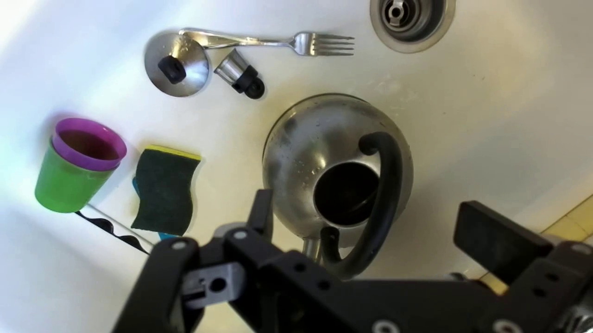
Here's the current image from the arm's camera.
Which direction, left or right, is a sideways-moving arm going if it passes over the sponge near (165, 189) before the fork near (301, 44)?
right
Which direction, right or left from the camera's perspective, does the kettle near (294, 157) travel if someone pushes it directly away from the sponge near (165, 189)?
right
